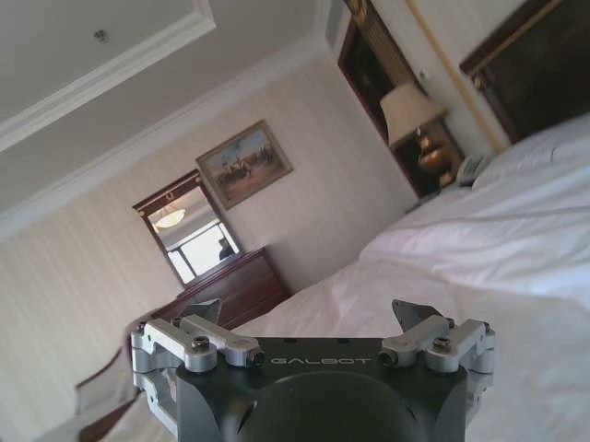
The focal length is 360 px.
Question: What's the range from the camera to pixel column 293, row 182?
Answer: 356.1 cm.

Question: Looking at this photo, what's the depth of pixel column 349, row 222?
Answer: 356.1 cm.

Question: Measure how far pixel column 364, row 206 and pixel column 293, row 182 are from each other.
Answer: 73.8 cm.

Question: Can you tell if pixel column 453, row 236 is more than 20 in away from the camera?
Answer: Yes.

